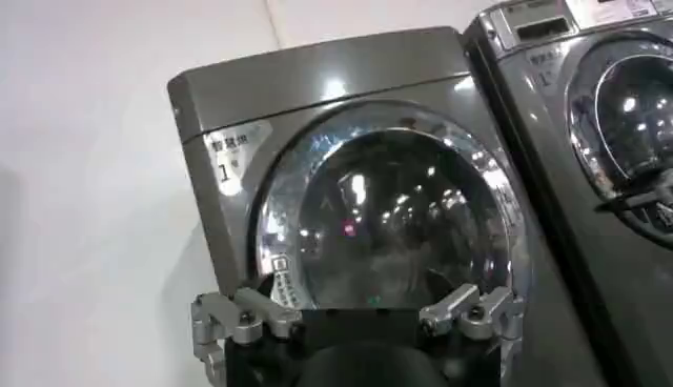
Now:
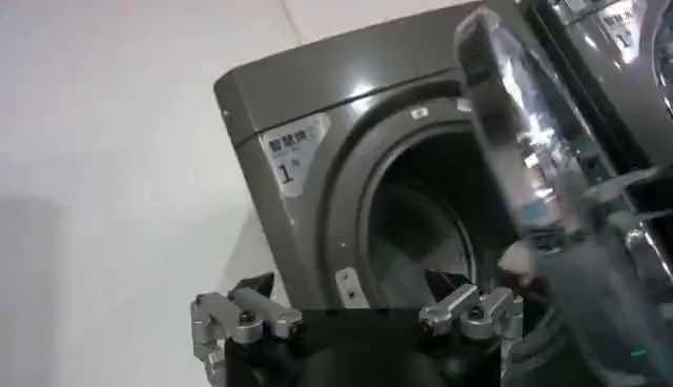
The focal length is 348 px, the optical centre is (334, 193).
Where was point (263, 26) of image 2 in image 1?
[240, 19]
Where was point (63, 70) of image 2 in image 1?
[28, 41]
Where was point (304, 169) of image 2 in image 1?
[242, 170]
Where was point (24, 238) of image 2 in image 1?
out of view
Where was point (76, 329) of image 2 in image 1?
[23, 301]
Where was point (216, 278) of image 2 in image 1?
[171, 263]
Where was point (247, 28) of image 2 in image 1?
[224, 19]
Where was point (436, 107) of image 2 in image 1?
[372, 121]
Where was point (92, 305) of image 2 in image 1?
[42, 278]
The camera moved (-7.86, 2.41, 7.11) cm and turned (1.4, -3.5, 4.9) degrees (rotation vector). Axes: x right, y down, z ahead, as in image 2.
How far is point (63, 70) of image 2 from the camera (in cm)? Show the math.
Match in image 1: (28, 41)
Lens distortion: small
Without the rotation = (28, 41) rotated by (-1.4, 3.5, -4.9) degrees = (56, 82)
Parallax in y = 82 - 70 = 12 px
Pixels from centre = 82 - 193 = -111 px
Depth = (focal length * move down - pixels from centre * move ahead) / parallax = (348 * 2.41 - (-111) * 7.11) / 12 = (838.68 - (-789.21)) / 12 = 1627.89 / 12 = 135.7 cm
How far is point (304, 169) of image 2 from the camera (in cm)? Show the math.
Match in image 1: (242, 170)
Lens distortion: small
Without the rotation = (242, 170) rotated by (-1.4, 3.5, -4.9) degrees = (263, 186)
Parallax in x = 263 - 304 = -41 px
Pixels from centre = 263 - 334 = -71 px
Depth = (focal length * move right - pixels from centre * move ahead) / parallax = (348 * (-7.86) - (-71) * 7.11) / (-41) = (-2735.28 - (-504.81)) / (-41) = -2230.47 / (-41) = 54.4 cm
